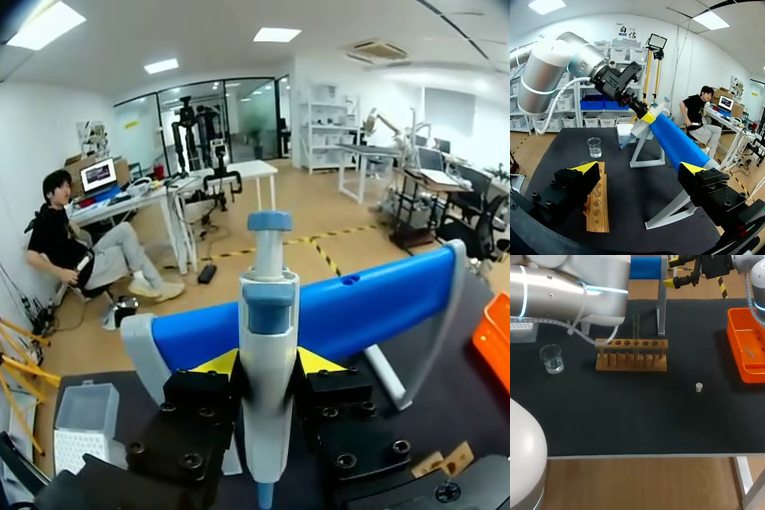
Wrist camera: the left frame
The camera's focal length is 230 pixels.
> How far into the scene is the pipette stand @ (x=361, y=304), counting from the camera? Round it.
About 0.14 m
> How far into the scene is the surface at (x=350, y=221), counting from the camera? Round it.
About 2.40 m
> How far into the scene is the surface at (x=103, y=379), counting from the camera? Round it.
About 0.33 m
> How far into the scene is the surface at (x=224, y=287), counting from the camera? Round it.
About 1.70 m
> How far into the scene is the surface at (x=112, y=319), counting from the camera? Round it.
About 1.46 m
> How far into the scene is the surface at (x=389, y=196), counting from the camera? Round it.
About 2.50 m
